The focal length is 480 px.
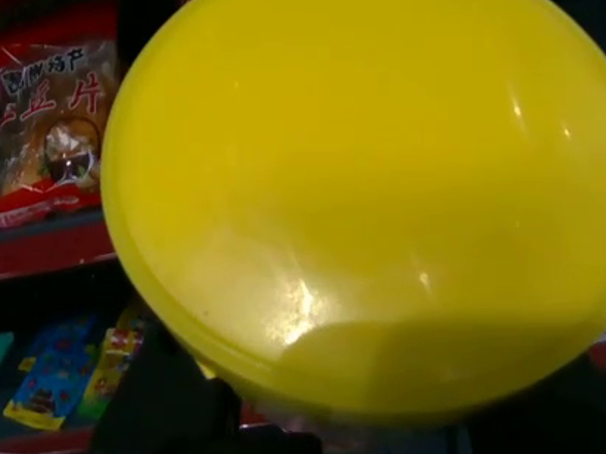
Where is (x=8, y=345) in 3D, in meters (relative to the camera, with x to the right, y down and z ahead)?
(-0.576, 0.232, 0.933)

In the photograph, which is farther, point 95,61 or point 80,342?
point 80,342

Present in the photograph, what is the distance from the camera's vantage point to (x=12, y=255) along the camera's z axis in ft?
1.633

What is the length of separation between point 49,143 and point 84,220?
97 millimetres

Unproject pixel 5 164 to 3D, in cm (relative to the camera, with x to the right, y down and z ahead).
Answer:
(-32.2, -6.8, 51.6)

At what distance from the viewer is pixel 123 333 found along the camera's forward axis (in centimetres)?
87.5

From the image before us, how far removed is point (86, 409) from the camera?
779 mm

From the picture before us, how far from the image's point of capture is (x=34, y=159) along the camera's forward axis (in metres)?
0.506

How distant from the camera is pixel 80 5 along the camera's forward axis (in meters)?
0.585

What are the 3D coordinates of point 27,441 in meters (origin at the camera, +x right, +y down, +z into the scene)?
(-0.450, 0.350, 0.780)

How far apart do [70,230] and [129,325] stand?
17.78 inches

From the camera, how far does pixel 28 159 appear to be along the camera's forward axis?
508 mm

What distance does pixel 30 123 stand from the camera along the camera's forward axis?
0.519 metres

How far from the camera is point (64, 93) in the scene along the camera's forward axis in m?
0.525

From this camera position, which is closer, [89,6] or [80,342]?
[89,6]

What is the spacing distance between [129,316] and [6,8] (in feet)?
1.775

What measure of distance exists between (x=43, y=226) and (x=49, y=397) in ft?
1.457

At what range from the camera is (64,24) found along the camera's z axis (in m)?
0.570

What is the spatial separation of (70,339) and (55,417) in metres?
0.154

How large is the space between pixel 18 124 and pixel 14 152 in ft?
0.109
